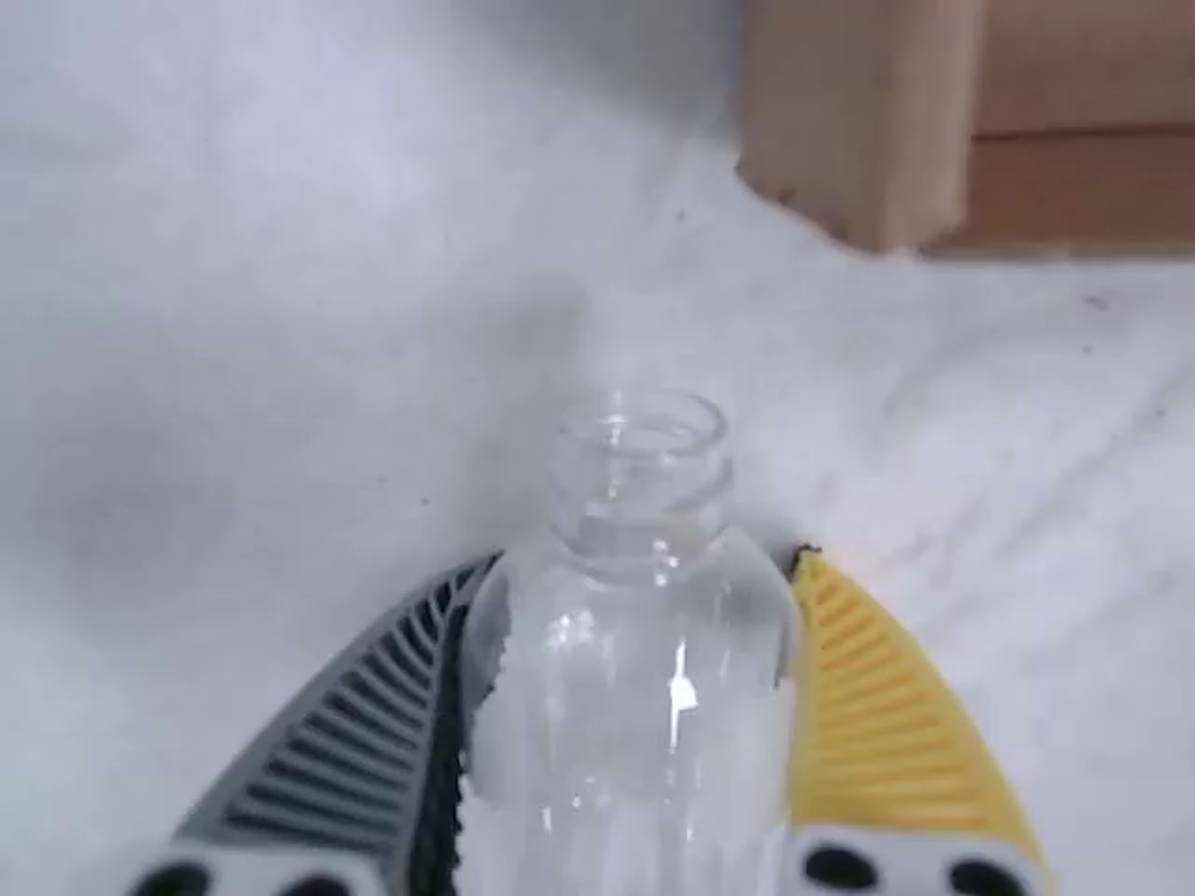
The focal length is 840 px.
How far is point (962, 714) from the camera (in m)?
0.116
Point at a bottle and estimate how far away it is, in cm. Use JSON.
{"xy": [632, 639], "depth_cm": 12.5}
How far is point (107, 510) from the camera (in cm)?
11.9
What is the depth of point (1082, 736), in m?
0.137
